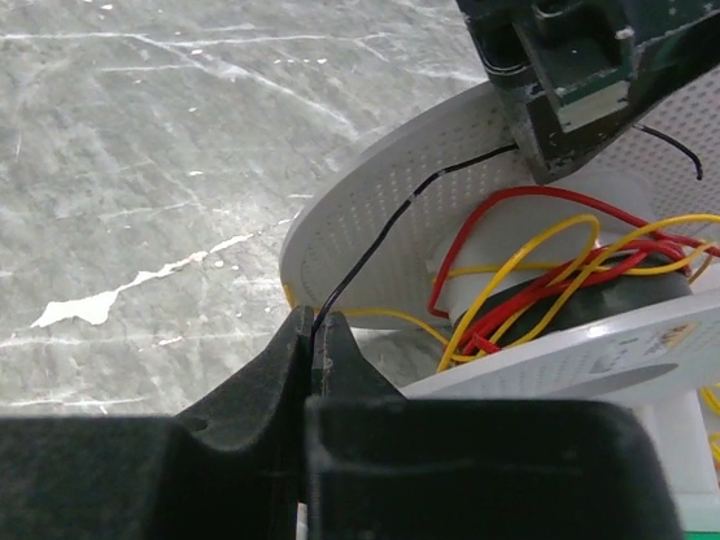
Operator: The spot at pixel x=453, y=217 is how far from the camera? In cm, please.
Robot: 18.0 cm
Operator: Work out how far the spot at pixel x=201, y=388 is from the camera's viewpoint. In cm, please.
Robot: 26.5 cm
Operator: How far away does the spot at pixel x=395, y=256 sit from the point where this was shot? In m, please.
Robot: 0.195 m
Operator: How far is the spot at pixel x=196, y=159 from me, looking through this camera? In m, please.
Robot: 0.321 m
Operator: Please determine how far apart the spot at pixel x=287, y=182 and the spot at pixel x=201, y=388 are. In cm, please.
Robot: 12.8 cm
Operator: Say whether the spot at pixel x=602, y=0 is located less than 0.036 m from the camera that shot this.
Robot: no
